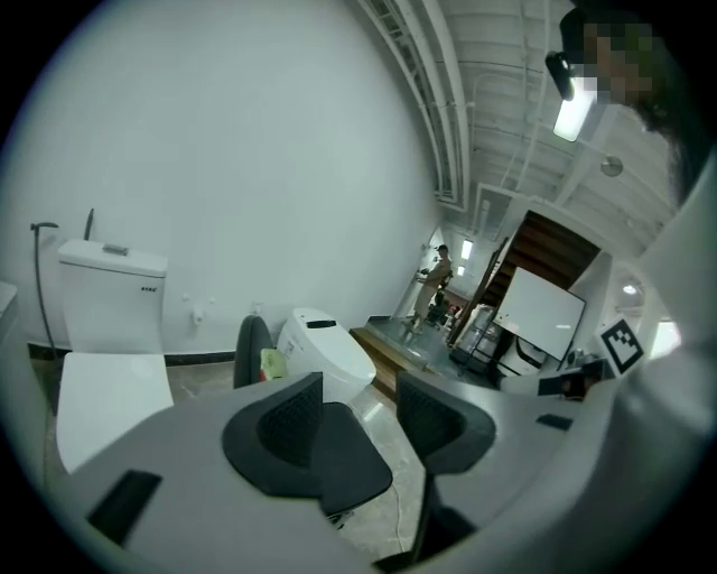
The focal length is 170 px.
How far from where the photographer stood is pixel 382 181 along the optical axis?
55.02 inches

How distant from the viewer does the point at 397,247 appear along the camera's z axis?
217.0cm

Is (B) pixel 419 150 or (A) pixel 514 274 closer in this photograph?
(B) pixel 419 150

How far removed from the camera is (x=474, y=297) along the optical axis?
3448 millimetres

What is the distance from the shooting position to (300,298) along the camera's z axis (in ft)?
4.225

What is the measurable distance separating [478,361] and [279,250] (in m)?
3.075

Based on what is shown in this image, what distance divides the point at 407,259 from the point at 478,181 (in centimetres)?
158.8

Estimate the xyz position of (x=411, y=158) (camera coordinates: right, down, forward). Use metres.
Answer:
(0.542, -1.465, 1.565)

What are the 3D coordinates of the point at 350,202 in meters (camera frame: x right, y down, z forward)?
(-0.100, -0.692, 1.240)

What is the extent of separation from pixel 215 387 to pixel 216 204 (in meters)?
1.011

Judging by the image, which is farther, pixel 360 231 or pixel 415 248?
pixel 415 248

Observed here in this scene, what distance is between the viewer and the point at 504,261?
2.447 m

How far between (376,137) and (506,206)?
2188 mm

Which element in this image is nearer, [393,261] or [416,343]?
[393,261]

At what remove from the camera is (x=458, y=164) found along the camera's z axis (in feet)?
5.222

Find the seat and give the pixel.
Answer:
[348,462]

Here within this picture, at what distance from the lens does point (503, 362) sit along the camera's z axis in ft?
7.192

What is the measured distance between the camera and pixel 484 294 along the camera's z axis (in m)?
3.220
